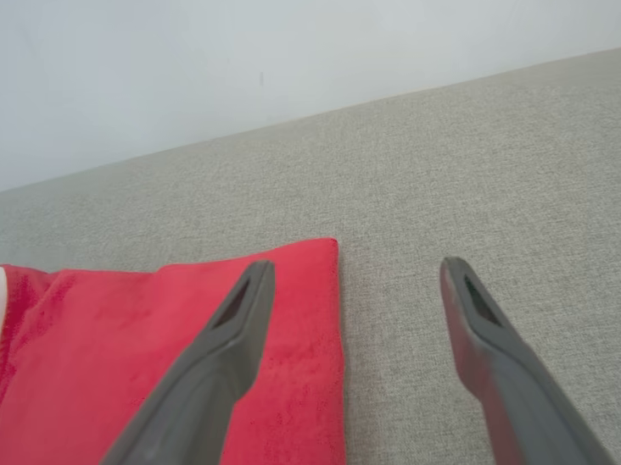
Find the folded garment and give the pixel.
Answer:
[149,381]

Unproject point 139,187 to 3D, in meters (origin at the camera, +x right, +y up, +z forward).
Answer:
(-0.153, 0.040, 0.406)

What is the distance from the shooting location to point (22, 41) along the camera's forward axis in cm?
57.5

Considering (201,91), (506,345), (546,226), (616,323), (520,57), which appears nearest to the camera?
(506,345)

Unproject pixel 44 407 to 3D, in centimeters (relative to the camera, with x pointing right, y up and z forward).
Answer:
(-12.3, -8.2, 20.4)

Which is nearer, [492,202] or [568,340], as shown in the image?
[568,340]

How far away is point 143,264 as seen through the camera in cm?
30.8

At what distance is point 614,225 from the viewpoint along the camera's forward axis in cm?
21.1

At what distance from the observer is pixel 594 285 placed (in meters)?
0.190

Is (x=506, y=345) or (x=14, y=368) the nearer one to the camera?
(x=506, y=345)

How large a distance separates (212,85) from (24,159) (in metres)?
0.330

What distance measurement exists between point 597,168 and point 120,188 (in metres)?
0.398

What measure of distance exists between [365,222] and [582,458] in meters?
0.220

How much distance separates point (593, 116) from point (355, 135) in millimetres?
187

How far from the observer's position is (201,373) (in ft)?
0.254

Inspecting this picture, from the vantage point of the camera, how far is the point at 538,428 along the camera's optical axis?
0.060m

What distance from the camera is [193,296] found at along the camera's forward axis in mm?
231

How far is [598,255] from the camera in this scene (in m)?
0.201
